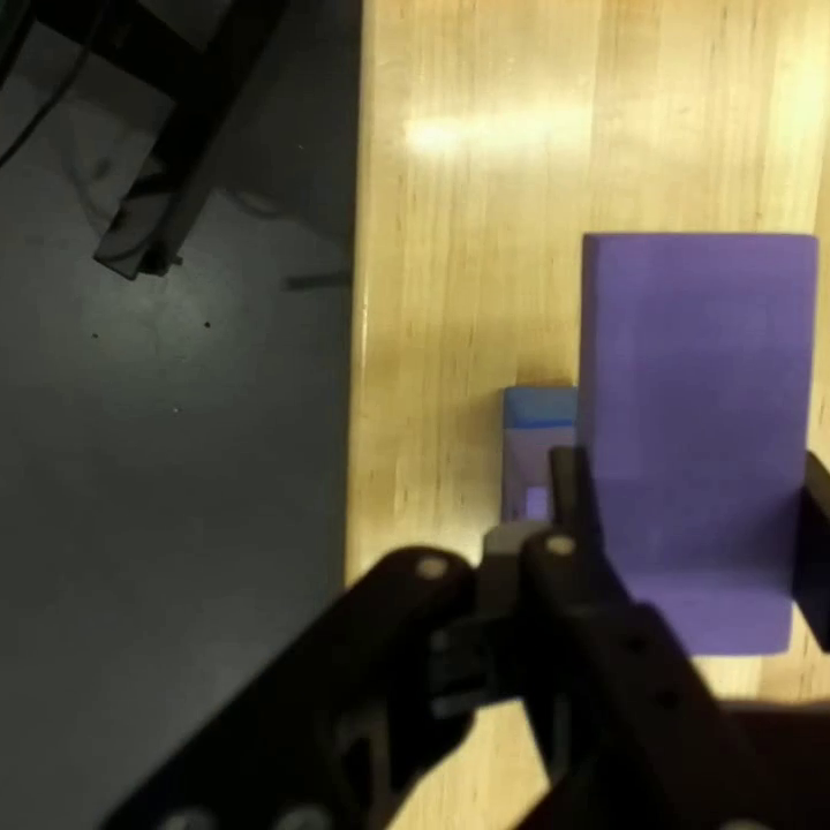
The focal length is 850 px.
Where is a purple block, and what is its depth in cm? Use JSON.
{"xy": [696, 297], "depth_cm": 14.5}
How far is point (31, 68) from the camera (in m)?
1.222
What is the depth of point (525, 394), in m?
0.364
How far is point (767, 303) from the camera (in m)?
0.145
